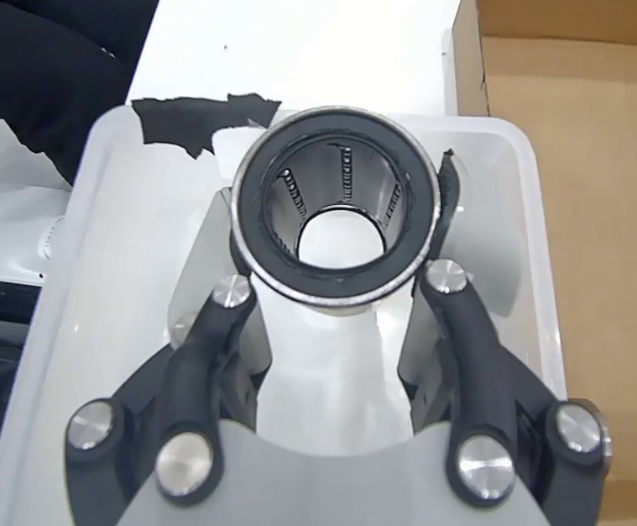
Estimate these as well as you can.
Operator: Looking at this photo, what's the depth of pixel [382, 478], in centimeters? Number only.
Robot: 6.2
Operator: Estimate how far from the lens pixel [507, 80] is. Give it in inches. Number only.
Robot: 10.6
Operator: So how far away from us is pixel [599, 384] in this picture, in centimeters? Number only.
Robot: 22.0
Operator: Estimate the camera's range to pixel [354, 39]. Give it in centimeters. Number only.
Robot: 29.4
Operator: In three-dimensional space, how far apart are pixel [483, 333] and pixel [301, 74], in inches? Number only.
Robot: 10.5
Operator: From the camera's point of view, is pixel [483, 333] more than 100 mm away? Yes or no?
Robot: No
